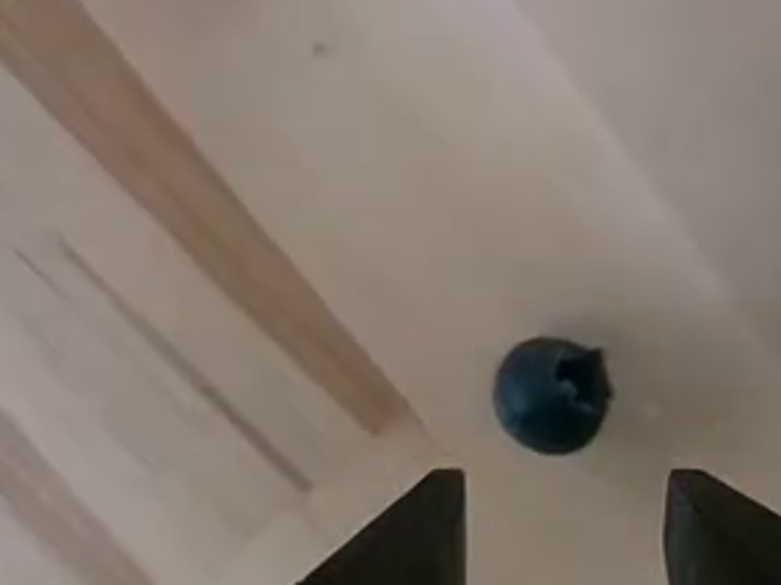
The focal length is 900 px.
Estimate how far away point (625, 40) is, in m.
0.117
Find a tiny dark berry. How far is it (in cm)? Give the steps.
Position in the image: (550, 395)
Edge pixels: (492, 395), (611, 395)
Apparent span = 611 - 492 = 119 px
Physical span ~ 1.6 cm
Depth = focal length * physical span / apparent span = 900 * 1.6 / 119 = 12.1 cm
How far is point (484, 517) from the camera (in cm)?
12.6
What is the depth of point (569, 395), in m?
0.115
